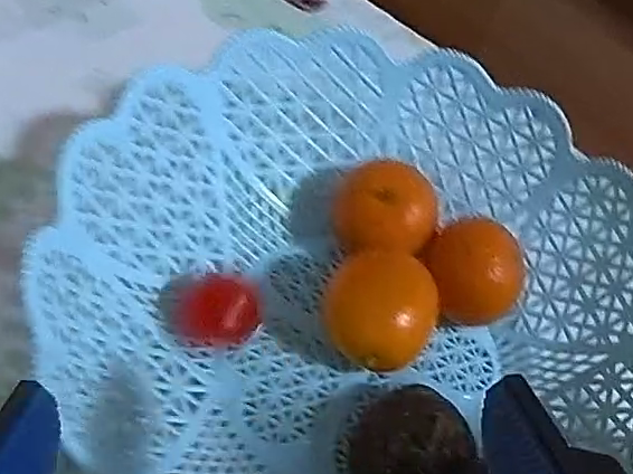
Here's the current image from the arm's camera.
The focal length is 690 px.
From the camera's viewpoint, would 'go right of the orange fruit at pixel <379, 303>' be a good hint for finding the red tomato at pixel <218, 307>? no
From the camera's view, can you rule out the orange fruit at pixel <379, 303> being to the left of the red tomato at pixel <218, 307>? yes
